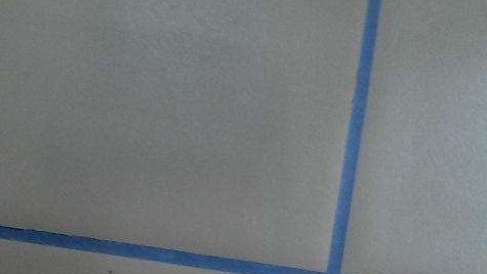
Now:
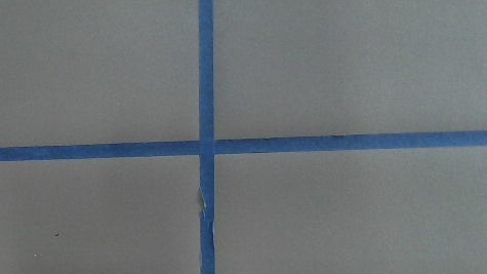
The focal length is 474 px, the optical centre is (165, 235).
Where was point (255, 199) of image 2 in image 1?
out of view
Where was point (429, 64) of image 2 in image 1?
out of view
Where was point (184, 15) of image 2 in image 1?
[330, 150]
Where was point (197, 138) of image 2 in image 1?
[324, 269]
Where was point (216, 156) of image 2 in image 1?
out of view
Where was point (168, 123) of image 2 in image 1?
[299, 250]
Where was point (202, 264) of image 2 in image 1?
out of view
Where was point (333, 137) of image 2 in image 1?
out of view
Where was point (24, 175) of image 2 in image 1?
out of view
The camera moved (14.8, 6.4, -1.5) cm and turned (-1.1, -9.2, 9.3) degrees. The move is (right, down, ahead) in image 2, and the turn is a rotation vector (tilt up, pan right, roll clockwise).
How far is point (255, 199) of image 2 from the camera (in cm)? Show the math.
Same point in image 1: out of view, so can't triangulate
Depth ~ 33.2 cm
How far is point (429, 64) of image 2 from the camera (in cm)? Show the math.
Same point in image 1: out of view, so can't triangulate
Depth ~ 31.8 cm
